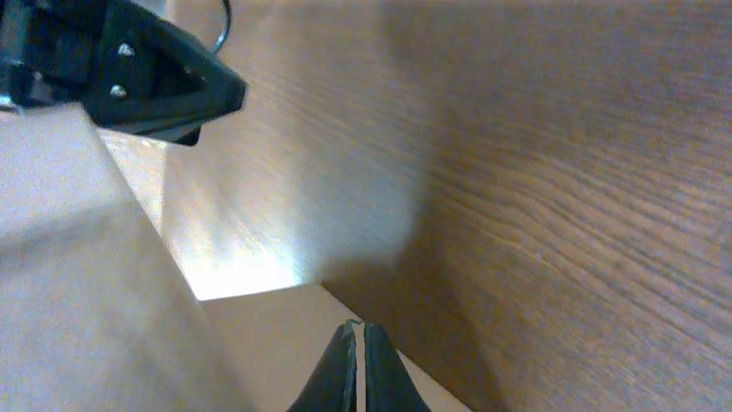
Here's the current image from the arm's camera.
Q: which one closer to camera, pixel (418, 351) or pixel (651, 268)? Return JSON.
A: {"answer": "pixel (651, 268)"}
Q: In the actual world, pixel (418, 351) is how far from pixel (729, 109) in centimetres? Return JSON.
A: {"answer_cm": 18.2}
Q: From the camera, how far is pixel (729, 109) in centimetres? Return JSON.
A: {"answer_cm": 11.8}
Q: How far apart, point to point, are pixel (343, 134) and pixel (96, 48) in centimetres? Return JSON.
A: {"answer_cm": 15.8}
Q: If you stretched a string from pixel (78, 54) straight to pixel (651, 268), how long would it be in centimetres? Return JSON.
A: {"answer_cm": 27.8}
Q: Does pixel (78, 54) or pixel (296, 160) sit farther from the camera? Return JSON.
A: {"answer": "pixel (296, 160)"}
